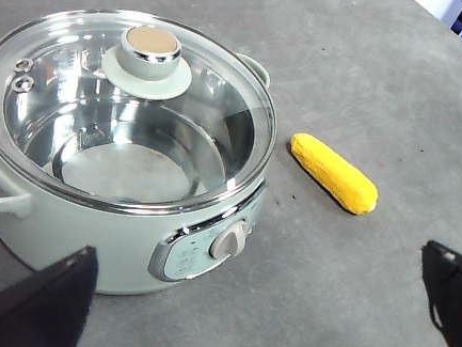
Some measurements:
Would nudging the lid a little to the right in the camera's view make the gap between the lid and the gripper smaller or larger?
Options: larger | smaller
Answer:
smaller
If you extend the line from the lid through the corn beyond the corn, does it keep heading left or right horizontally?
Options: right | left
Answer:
right
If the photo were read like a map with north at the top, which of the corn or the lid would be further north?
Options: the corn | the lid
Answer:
the lid
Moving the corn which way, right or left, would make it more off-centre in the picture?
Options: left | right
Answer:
right
